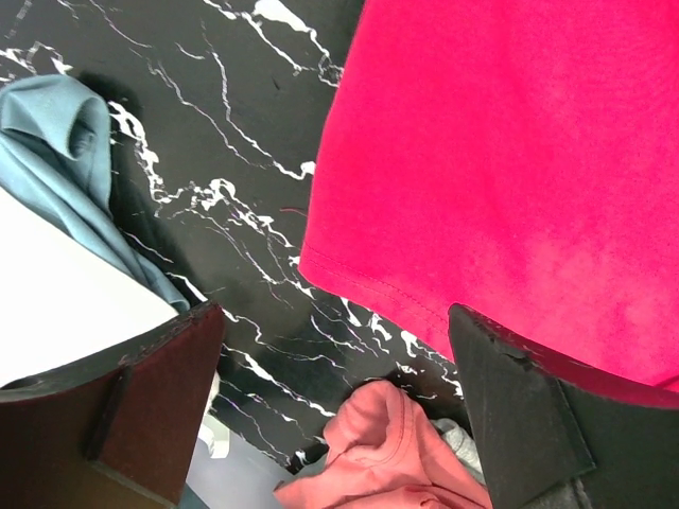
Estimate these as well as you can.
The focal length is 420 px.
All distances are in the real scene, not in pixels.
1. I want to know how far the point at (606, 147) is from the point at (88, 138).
about 279 millimetres
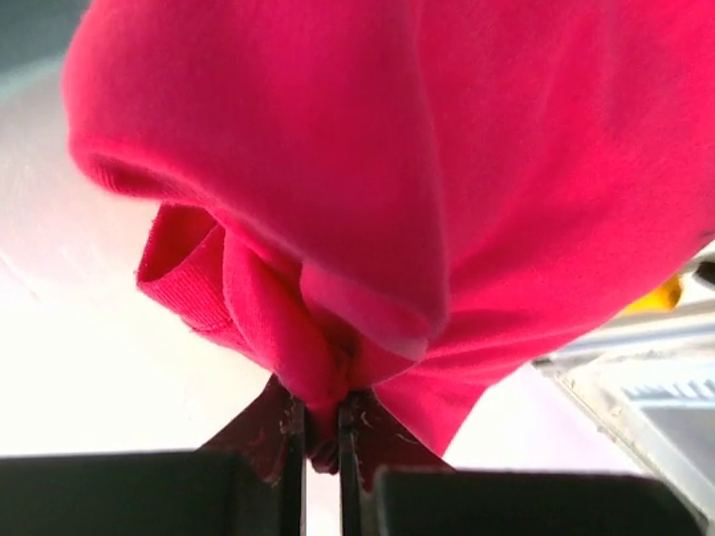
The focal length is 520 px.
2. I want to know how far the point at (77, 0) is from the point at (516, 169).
about 299 millimetres
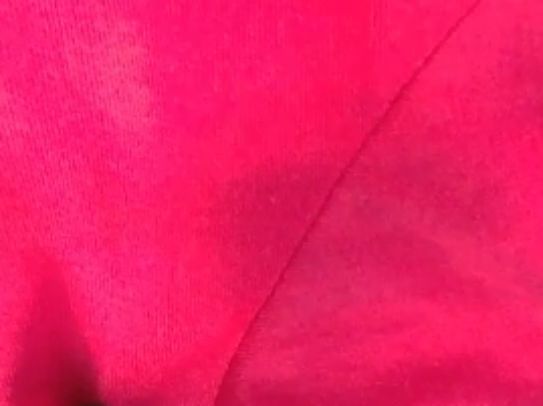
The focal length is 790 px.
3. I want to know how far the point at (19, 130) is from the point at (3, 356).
about 37 millimetres
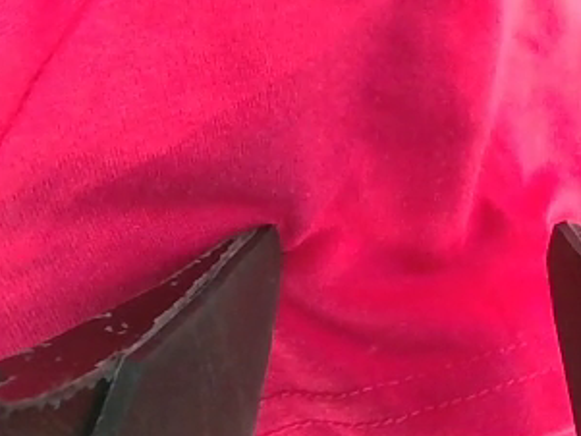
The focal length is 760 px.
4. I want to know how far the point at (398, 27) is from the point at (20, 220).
about 71 millimetres
